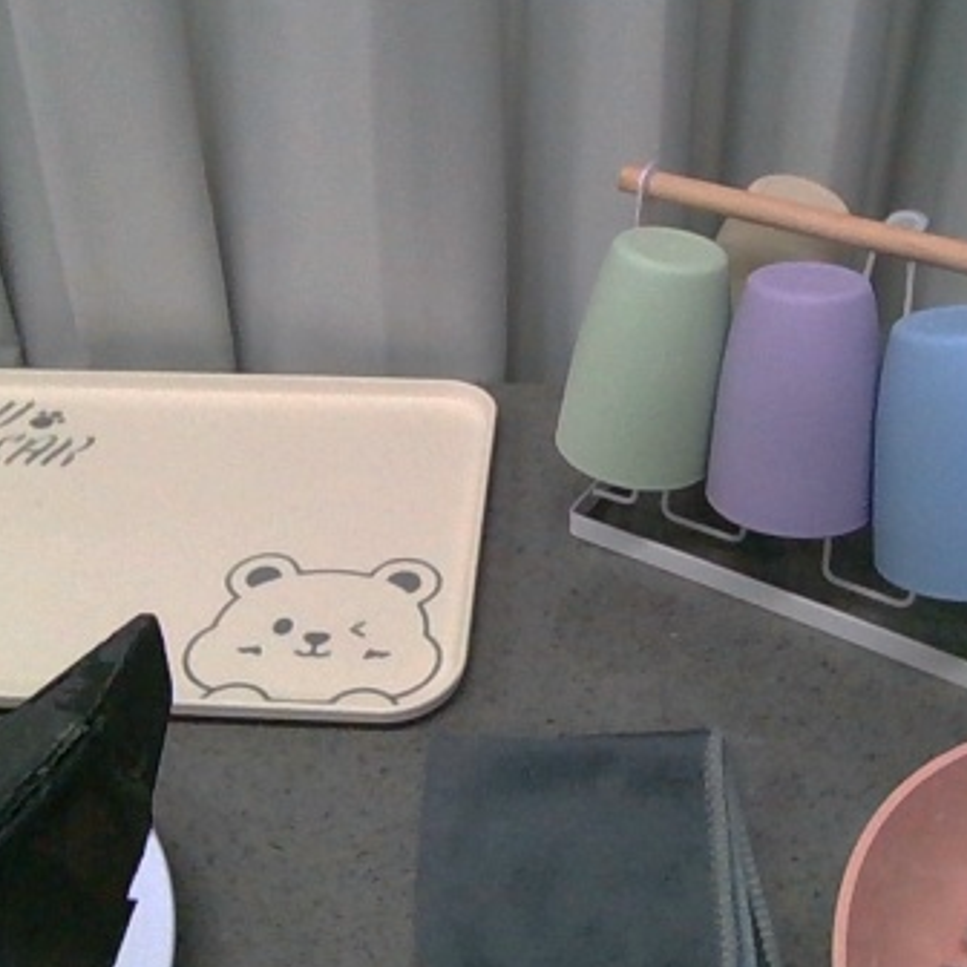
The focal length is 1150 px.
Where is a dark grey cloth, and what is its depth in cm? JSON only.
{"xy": [594, 922], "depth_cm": 40.0}
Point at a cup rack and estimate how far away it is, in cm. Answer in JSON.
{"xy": [824, 588], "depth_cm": 55.0}
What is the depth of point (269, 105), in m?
0.660
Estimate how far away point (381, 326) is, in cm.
71.7
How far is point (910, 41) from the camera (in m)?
0.669
